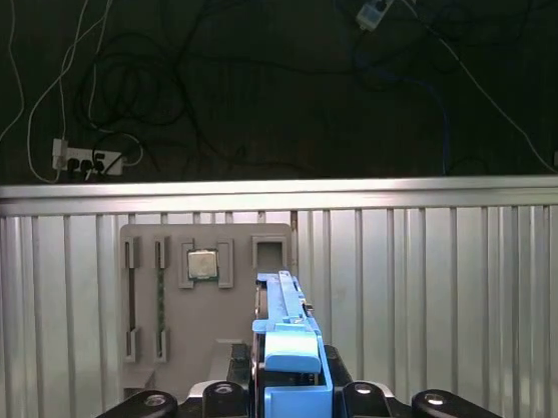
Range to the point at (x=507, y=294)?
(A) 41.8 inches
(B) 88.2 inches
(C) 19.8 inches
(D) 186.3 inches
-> C
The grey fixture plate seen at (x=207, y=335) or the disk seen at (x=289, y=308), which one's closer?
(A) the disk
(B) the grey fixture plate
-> A
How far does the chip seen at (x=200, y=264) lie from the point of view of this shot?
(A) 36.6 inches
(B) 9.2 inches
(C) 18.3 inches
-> C
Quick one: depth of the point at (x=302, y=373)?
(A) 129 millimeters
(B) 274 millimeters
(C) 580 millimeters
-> A
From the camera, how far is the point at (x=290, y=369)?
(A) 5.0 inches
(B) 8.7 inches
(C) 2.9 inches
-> A
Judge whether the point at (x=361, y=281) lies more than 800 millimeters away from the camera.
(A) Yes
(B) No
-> B
